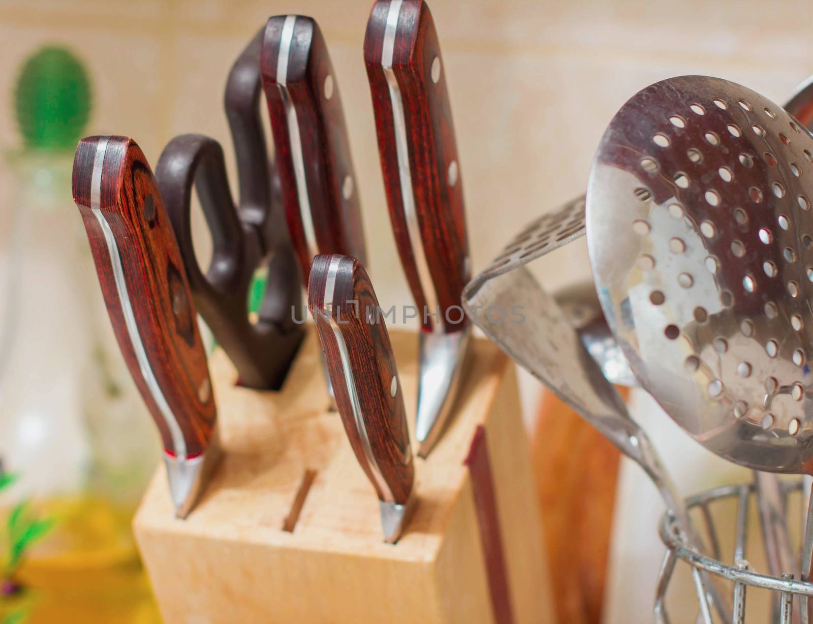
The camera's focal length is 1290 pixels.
Euclidean the black scissor handle @ <238, 234>–the kitchen knife @ <309, 142>:
53 millimeters
estimated depth of the black scissor handle @ <238, 234>:
445 millimeters
the black scissor handle @ <238, 234> length estimate:
117 millimeters
the kitchen knife @ <309, 142> z-depth:
409 millimeters
